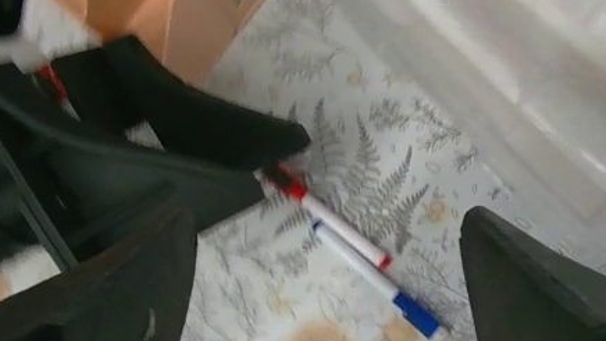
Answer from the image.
If you stood in front of the camera facing into its lens, which hand would be on the side of the blue-capped pen located at [417, 313]: left or right?
A: right
B: left
=> B
From which side should air be blown at the blue-capped pen located at [417, 313] to move it toward the photo's middle, left or right?
A: right
B: left
=> A
